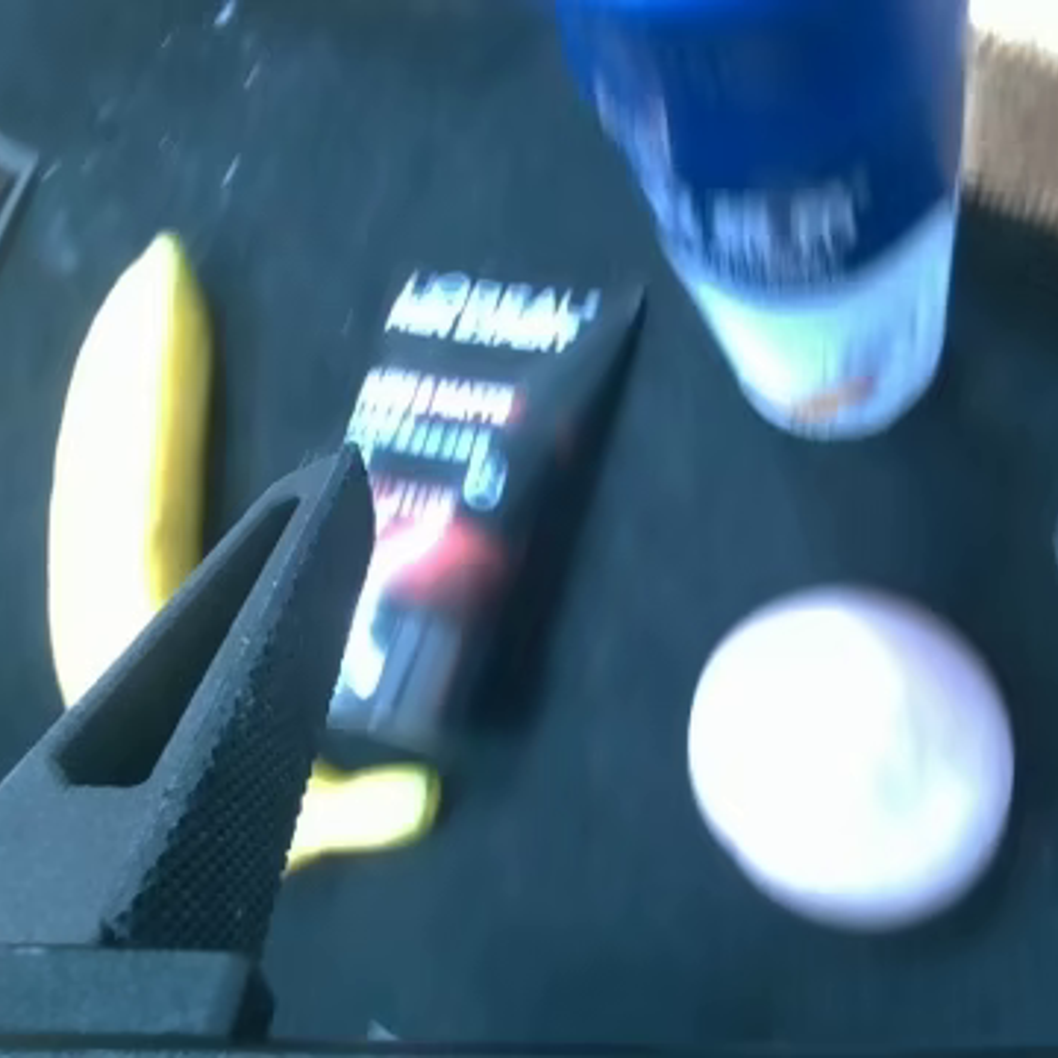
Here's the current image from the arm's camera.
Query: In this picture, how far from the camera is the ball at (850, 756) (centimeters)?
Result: It's 18.8 cm away.
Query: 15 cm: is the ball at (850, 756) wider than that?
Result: No
